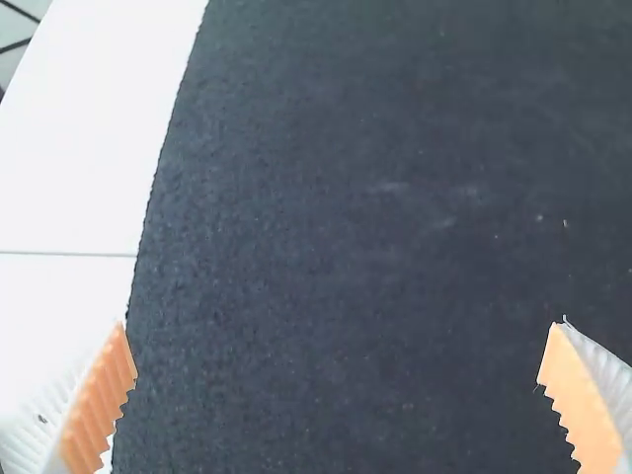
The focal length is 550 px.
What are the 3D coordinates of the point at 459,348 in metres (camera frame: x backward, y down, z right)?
(-0.331, 0.063, 0.075)

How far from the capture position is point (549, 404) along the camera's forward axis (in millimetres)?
310

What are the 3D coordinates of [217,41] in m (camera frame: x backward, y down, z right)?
(-0.455, -0.187, -0.112)

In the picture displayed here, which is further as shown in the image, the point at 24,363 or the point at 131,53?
the point at 131,53

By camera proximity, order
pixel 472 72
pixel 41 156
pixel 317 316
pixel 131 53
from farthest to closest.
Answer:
pixel 131 53
pixel 41 156
pixel 472 72
pixel 317 316

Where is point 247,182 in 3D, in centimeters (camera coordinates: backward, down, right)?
(-39.2, -4.7, -6.8)

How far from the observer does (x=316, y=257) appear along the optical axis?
364 mm

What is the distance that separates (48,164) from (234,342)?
0.267m

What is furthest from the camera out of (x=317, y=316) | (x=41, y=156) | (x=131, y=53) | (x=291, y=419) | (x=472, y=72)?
(x=131, y=53)

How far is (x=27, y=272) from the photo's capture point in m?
0.402

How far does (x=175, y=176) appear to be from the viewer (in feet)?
1.317

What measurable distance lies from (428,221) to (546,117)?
0.136 m

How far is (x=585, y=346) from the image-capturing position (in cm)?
11.2

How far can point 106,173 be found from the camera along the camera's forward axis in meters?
0.424

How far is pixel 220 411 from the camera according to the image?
0.330 m

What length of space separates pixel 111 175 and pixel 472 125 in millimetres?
296

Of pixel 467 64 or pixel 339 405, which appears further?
pixel 467 64

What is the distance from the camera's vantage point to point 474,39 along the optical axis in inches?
16.82

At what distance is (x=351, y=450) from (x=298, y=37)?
338 mm

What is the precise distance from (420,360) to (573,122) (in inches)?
8.79

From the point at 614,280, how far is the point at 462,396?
0.135 meters

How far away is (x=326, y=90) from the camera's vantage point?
1.372 ft

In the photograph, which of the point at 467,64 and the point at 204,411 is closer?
the point at 204,411
